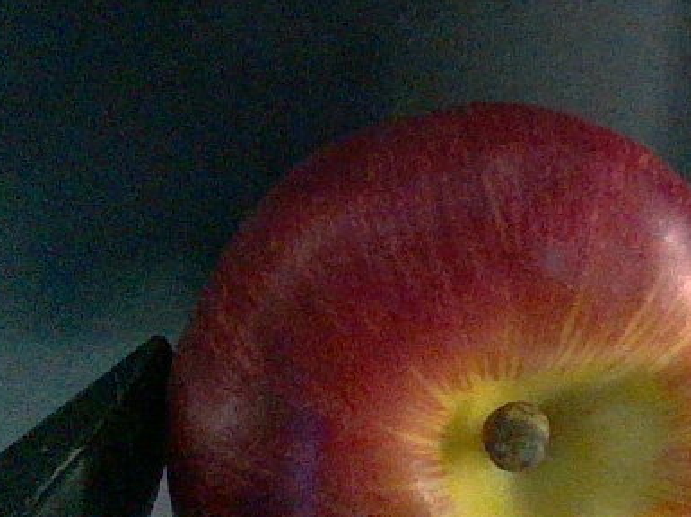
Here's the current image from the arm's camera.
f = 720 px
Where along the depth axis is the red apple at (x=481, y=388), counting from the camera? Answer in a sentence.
The distance from the camera to the red apple at (x=481, y=388) is 7.3 cm.
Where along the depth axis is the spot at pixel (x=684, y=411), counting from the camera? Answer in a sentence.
The distance from the camera to the spot at pixel (x=684, y=411) is 7.4 cm.
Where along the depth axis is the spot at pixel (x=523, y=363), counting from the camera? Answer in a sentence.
The distance from the camera to the spot at pixel (x=523, y=363) is 7.2 cm.
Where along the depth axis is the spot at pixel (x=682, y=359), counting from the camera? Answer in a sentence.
The distance from the camera to the spot at pixel (x=682, y=359) is 7.3 cm.
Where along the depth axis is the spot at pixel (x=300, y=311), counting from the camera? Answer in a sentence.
The distance from the camera to the spot at pixel (x=300, y=311) is 7.3 cm.
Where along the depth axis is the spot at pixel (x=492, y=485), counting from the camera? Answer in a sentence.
The distance from the camera to the spot at pixel (x=492, y=485) is 7.4 cm.
